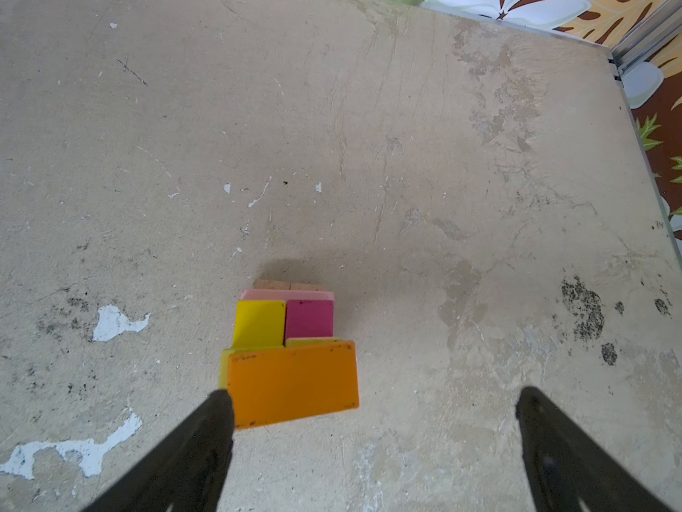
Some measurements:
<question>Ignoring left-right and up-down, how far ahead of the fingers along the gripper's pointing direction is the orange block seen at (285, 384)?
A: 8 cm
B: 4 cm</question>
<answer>B</answer>
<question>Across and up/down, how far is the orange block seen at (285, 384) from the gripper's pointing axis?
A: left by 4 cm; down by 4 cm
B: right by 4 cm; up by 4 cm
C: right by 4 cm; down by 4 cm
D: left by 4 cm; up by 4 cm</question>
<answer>A</answer>
